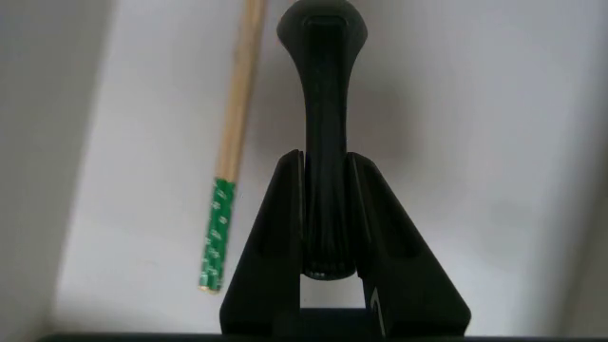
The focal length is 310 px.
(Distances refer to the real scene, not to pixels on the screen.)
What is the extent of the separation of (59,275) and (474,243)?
0.964 feet

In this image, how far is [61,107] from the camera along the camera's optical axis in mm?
192

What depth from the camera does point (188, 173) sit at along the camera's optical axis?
21.5cm

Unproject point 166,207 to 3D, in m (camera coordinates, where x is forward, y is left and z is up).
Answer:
(0.217, 0.095, -0.026)

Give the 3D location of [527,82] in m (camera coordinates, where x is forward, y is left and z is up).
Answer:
(0.201, -0.148, 0.057)

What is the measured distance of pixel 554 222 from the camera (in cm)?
20.5

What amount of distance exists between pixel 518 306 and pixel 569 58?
17.0cm

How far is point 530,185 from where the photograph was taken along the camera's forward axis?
0.206m

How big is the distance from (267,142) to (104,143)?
11.4 centimetres

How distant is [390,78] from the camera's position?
0.206 metres

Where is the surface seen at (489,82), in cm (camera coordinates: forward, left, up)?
(20.3, -12.4, 5.8)

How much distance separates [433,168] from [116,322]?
0.821 feet

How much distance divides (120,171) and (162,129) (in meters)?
0.043

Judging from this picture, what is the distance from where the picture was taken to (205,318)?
0.222 meters

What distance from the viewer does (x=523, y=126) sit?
0.204 meters

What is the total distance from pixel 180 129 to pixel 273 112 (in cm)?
6.5

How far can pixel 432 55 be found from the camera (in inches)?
7.99

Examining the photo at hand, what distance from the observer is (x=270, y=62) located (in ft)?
0.679
